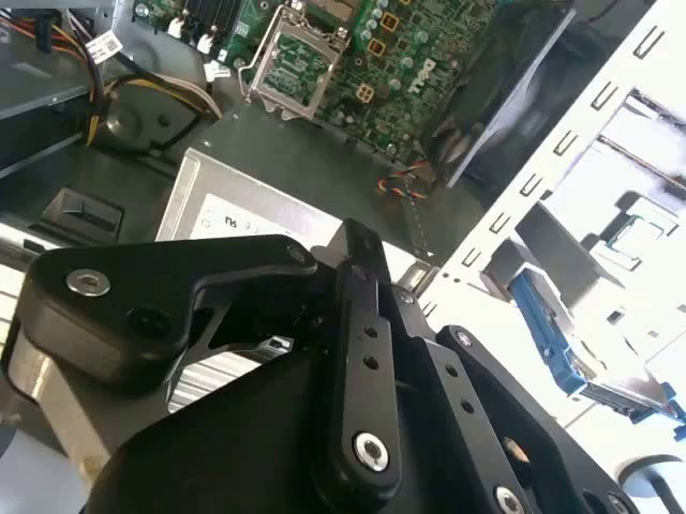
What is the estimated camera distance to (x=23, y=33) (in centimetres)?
29.0

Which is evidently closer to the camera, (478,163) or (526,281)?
(478,163)

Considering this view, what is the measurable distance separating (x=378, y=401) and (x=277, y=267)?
1.70 inches

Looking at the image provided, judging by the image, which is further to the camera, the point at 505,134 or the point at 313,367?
the point at 505,134

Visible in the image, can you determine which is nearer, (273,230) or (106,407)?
(106,407)

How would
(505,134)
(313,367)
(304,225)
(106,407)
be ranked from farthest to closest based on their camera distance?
(304,225) → (505,134) → (313,367) → (106,407)

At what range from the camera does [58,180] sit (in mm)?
278

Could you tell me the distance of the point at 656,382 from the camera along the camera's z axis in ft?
1.062

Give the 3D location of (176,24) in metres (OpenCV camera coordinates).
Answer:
(-0.112, -0.157, 0.283)

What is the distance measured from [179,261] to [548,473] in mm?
85

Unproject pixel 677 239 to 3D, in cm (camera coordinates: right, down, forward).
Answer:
(31.6, -1.6, 39.5)

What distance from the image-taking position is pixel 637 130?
33.8cm

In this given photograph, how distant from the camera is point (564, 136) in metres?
0.180

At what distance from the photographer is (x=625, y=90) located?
0.170m

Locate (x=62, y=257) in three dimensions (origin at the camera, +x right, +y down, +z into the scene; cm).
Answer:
(-4.9, 0.0, 7.3)

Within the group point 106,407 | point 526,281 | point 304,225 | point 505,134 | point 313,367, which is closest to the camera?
point 106,407

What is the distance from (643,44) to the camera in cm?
16.1

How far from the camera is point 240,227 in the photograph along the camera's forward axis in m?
0.223

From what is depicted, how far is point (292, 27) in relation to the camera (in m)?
0.293

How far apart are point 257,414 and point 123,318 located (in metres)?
0.027

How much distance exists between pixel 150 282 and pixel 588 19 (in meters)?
0.232

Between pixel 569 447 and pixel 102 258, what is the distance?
0.099m

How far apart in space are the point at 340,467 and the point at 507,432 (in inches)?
2.08
